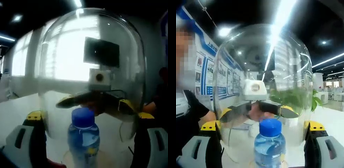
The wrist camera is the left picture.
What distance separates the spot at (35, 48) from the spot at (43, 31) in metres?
0.61 meters
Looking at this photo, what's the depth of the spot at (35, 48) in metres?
1.74 meters
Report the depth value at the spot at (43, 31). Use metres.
1.67 meters
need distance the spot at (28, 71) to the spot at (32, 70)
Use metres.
0.22 meters
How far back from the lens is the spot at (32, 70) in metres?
1.77 meters
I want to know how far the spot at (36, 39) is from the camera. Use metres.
1.74 meters
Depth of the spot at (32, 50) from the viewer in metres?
1.77 meters
